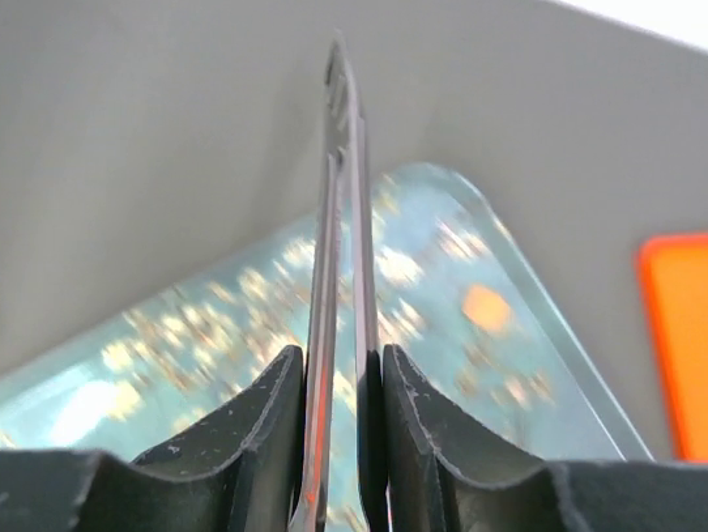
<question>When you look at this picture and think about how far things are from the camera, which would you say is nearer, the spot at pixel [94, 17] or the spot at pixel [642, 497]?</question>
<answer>spot at pixel [642, 497]</answer>
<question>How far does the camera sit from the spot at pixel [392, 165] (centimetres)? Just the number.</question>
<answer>39.6</answer>
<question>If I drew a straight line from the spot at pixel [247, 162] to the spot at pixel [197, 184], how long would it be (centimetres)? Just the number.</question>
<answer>4.0</answer>
